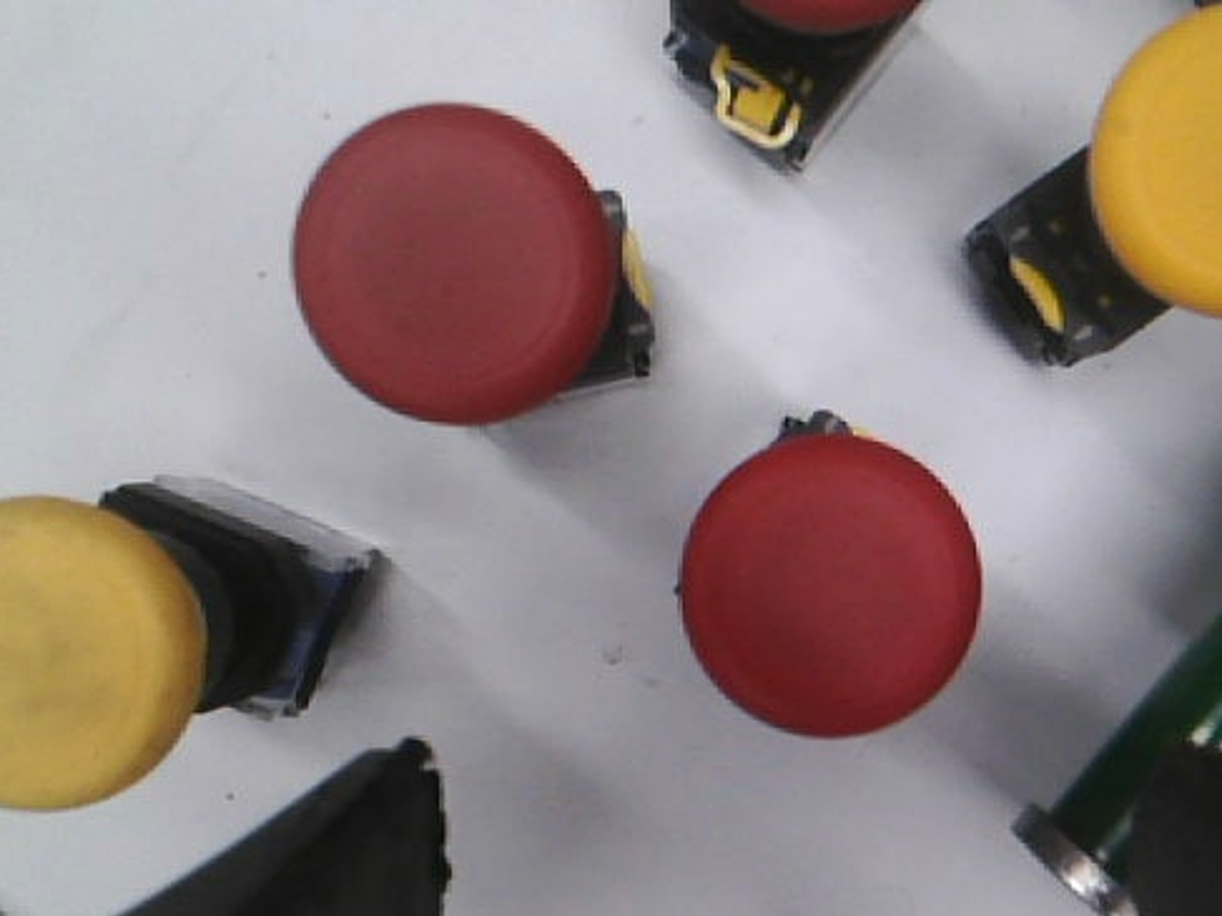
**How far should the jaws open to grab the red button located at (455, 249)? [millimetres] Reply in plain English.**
From the image, the width of the red button located at (455, 249) is estimated at 37 millimetres.

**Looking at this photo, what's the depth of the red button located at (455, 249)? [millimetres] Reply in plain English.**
Along the camera's viewing axis, the red button located at (455, 249) is 149 millimetres out.

